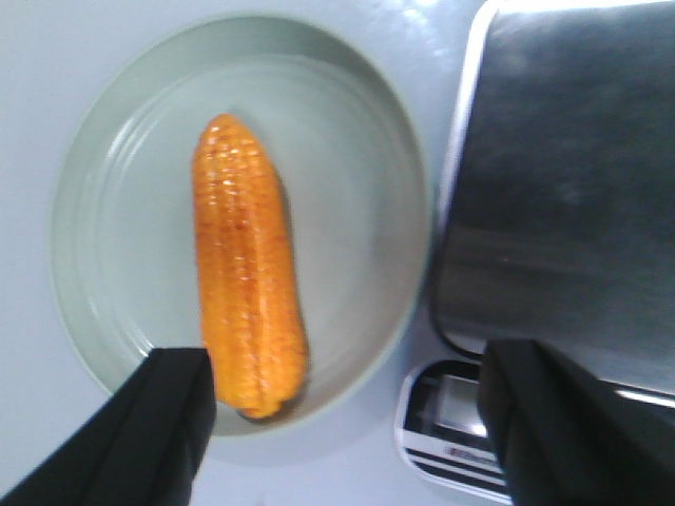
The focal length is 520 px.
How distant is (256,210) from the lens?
22.1cm

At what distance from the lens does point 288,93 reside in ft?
0.83

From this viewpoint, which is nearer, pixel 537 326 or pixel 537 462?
pixel 537 462

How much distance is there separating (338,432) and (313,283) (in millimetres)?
73

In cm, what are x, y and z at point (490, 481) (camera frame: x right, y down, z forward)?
(6.2, 9.5, 20.7)

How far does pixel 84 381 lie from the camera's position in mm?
294

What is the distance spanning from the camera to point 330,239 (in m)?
0.25

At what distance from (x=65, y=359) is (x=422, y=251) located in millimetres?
218

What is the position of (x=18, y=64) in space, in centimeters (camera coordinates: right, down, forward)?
(-19.2, -10.7, 31.9)

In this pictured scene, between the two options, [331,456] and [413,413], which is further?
[331,456]

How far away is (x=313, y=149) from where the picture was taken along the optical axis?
0.25 m

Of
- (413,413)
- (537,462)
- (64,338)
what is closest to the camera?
(537,462)

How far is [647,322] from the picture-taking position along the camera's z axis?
7.10 inches

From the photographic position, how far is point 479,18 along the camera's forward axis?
20.2cm

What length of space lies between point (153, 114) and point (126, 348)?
0.12 m

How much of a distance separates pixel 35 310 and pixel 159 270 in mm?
93

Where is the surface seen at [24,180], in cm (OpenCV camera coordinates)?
(-18.5, -3.6, 31.3)

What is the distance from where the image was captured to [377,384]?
245 millimetres

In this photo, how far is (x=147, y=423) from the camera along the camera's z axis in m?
0.08

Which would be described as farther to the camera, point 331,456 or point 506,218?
point 331,456

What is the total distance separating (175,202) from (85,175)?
0.05 meters

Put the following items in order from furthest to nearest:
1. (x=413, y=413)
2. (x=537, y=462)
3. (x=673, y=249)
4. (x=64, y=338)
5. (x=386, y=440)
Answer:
(x=64, y=338) → (x=386, y=440) → (x=413, y=413) → (x=673, y=249) → (x=537, y=462)

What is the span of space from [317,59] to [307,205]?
0.07 meters
